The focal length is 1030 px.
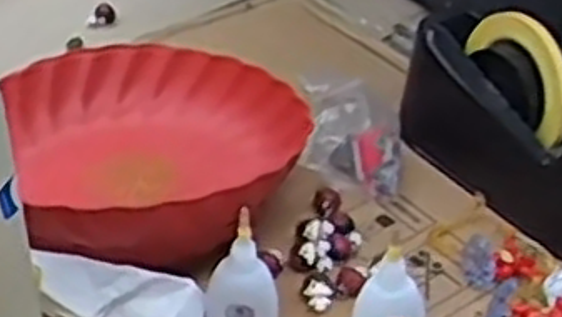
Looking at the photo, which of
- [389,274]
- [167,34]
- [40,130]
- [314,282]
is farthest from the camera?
[167,34]

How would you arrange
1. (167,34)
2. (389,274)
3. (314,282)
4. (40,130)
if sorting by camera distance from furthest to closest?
(167,34) > (40,130) > (314,282) > (389,274)

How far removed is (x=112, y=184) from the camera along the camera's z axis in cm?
74.2

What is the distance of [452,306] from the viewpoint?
0.709 metres

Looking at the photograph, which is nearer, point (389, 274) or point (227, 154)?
point (389, 274)

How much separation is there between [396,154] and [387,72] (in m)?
0.165

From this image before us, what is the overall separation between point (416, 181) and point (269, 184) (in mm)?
178

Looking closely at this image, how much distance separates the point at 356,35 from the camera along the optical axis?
3.258 ft

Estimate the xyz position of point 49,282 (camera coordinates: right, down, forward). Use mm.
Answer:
(-147, 78, 647)

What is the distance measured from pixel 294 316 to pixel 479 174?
0.194m

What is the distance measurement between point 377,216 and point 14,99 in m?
0.289

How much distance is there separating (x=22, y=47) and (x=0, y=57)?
1.05 inches

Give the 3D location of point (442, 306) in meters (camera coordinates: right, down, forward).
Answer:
(0.110, 0.101, 0.708)

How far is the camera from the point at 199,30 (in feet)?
3.144

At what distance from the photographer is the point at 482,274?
720mm

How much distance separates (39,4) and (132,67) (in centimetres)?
28.4

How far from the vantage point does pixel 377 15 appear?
3.332 ft

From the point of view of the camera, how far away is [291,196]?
0.806 m

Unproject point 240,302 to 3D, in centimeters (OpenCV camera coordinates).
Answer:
(-2.5, 9.1, 65.0)

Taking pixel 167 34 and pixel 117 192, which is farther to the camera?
pixel 167 34

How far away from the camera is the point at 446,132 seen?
2.663 ft

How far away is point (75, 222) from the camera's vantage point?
24.63 inches

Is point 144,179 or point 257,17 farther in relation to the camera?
point 257,17
